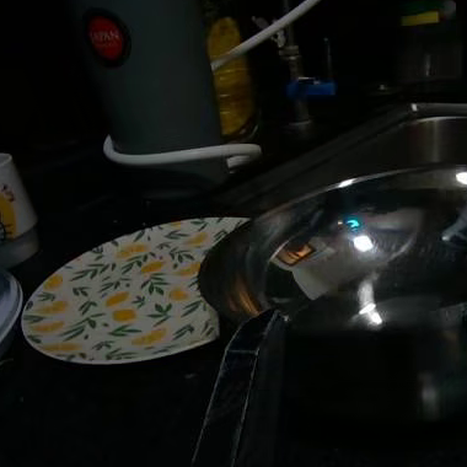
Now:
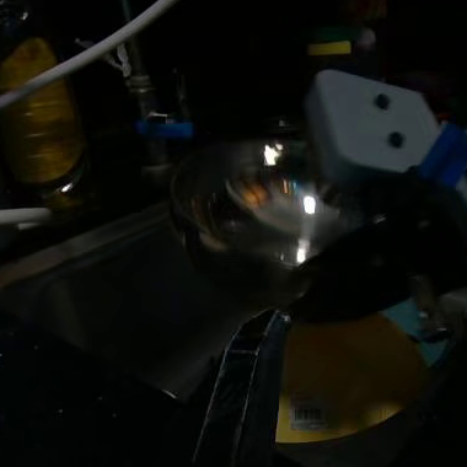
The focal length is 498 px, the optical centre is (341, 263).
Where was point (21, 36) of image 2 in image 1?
[218, 16]
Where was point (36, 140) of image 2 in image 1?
[224, 100]
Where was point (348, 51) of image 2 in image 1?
[436, 20]
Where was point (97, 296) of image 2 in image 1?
hidden
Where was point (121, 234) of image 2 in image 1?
[292, 173]
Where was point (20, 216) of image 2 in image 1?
[249, 150]
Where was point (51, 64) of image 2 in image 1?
[236, 37]
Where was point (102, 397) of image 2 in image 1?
hidden
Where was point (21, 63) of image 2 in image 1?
[218, 37]
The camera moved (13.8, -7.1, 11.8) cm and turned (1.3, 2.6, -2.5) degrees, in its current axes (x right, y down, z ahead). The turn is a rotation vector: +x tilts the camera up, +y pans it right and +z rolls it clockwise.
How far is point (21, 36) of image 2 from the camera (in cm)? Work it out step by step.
In image 1: (218, 16)
Lens distortion: small
Corrected for the turn = (218, 16) rotated by (-1.3, -2.6, 2.5) degrees = (206, 22)
Disparity in x = 206 − 21 = 185 px
Pixels from centre = 206 − 341 = -135 px
Depth = (focal length × move right − pixels from centre × move ahead) ÷ disparity = (498 × 13.8 − (-135) × 11.8) ÷ 185 = (6872.4 − (-1593)) ÷ 185 = 8465.4 ÷ 185 = 45.8 cm
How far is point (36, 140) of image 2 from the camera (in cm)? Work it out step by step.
In image 1: (224, 100)
Lens distortion: small
Corrected for the turn = (224, 100) rotated by (-1.3, -2.6, 2.5) degrees = (208, 105)
Disparity in x = 208 − 36 = 172 px
Pixels from centre = 208 − 341 = -133 px
Depth = (focal length × move right − pixels from centre × move ahead) ÷ disparity = (498 × 13.8 − (-133) × 11.8) ÷ 172 = (6872.4 − (-1569.4)) ÷ 172 = 8441.8 ÷ 172 = 49.1 cm
